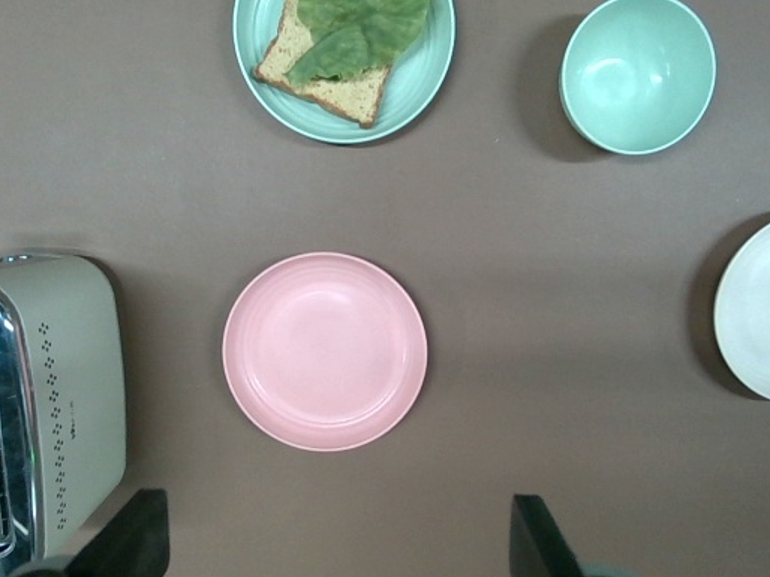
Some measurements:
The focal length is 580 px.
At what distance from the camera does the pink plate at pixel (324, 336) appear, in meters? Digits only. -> 0.579
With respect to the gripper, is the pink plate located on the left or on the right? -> left
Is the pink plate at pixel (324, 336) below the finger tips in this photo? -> no
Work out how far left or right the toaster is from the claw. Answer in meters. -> left by 0.251
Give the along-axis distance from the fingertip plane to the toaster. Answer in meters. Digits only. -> 0.242
